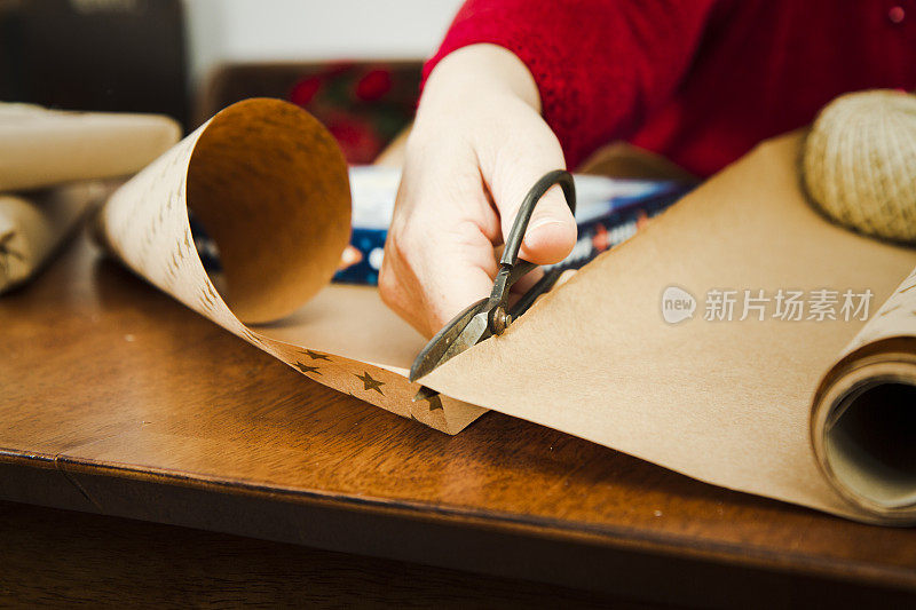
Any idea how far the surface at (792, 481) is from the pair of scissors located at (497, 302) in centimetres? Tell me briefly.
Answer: Approximately 18.0 centimetres.
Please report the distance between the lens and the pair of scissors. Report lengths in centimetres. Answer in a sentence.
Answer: It's roughly 53.1 centimetres from the lens.
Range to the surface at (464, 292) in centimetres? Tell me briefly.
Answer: Roughly 55.8 centimetres from the viewpoint.
